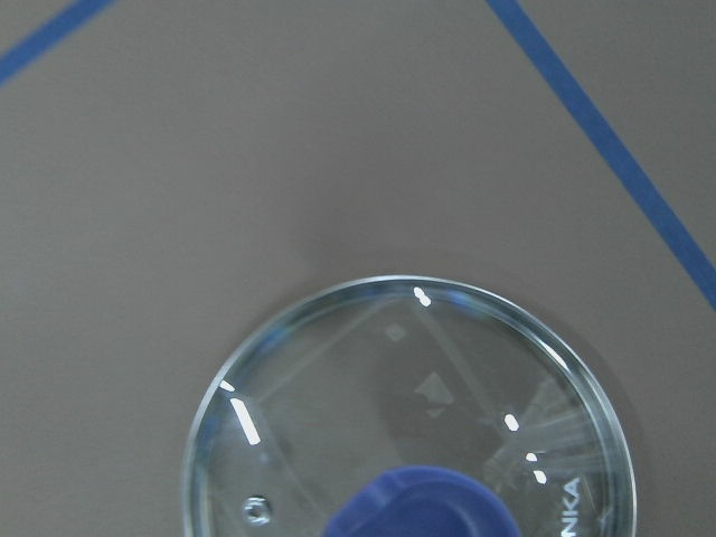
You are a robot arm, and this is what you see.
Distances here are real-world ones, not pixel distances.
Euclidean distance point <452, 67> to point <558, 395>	0.141 m.
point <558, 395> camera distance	0.210 m.
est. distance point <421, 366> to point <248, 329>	0.072 m.
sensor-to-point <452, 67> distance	0.214 m.
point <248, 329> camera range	0.213 m.
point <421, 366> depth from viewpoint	0.212 m.
